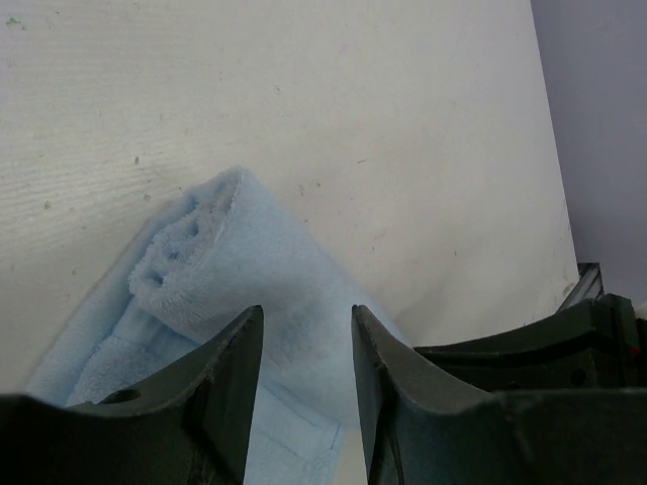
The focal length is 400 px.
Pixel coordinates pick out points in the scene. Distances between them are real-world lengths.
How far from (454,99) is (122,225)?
1.065ft

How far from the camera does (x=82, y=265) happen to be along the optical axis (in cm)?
17.7

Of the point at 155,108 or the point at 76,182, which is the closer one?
the point at 76,182

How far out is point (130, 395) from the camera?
2.83 inches

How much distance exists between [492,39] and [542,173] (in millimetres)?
184

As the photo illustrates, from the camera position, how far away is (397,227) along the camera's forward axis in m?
0.32

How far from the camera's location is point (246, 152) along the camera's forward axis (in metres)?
0.23

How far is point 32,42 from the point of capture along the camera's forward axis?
0.551 ft

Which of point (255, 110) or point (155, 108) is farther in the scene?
point (255, 110)

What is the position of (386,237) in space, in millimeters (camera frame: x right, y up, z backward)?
(45, 6, -311)

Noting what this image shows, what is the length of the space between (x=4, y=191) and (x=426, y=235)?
0.29 m

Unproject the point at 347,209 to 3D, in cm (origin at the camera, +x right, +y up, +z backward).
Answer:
(1.2, 2.6, -28.5)

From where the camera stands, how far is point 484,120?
0.42m

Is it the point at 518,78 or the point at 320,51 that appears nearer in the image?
the point at 320,51

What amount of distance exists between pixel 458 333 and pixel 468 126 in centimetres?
20.7

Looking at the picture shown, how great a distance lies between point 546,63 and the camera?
1.880 feet

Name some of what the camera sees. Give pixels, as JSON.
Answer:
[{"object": "blue towel", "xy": [238, 254]}]

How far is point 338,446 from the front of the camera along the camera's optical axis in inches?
10.23
